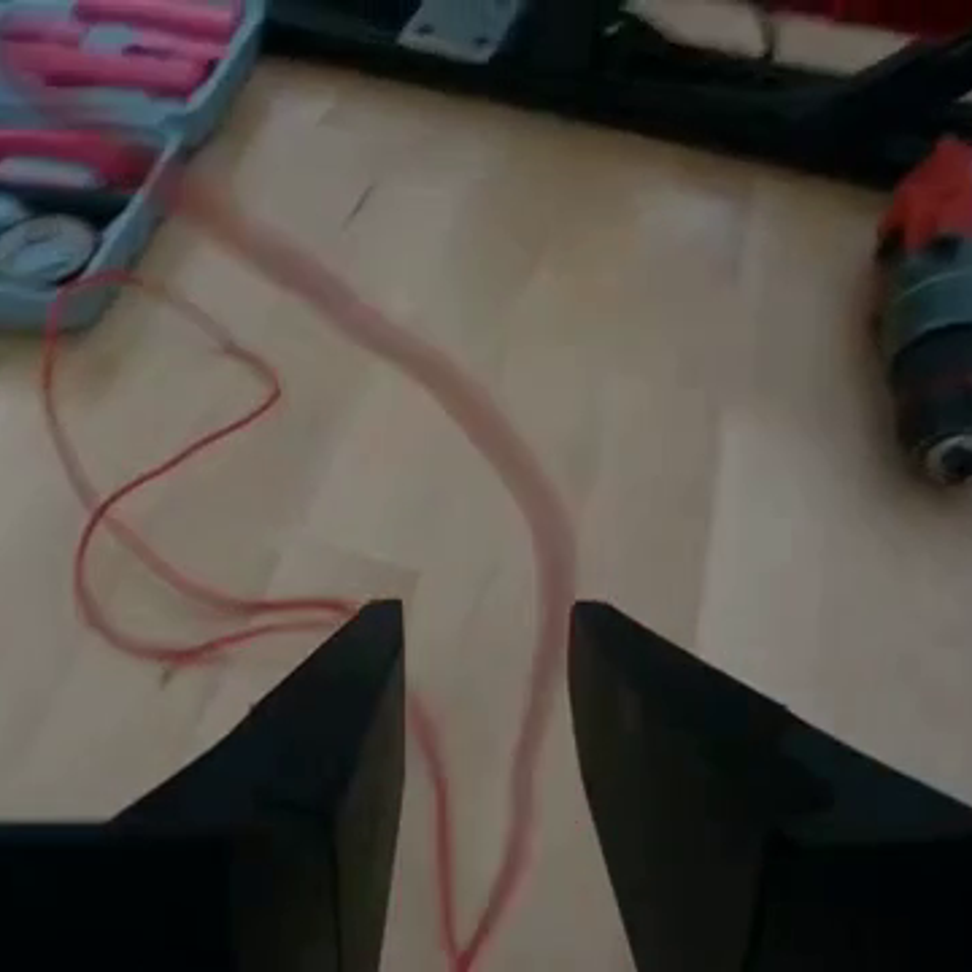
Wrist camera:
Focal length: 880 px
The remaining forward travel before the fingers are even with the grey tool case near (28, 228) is 26.1 cm.
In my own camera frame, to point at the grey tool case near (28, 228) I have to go up.
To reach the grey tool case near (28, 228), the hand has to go left.
